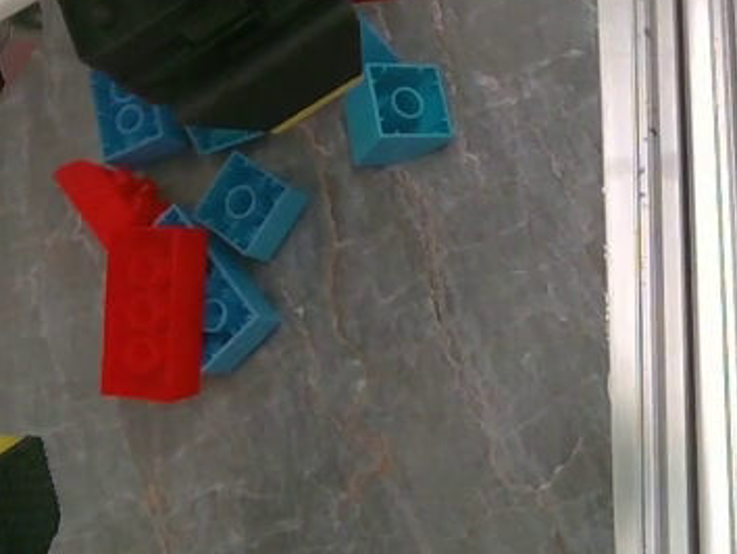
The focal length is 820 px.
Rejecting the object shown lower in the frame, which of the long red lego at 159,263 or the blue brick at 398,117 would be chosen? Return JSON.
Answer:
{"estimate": "the blue brick"}
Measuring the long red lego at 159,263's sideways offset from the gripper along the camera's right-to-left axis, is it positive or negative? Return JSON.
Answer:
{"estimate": "positive"}
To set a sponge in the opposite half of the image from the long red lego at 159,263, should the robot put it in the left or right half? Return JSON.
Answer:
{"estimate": "right"}
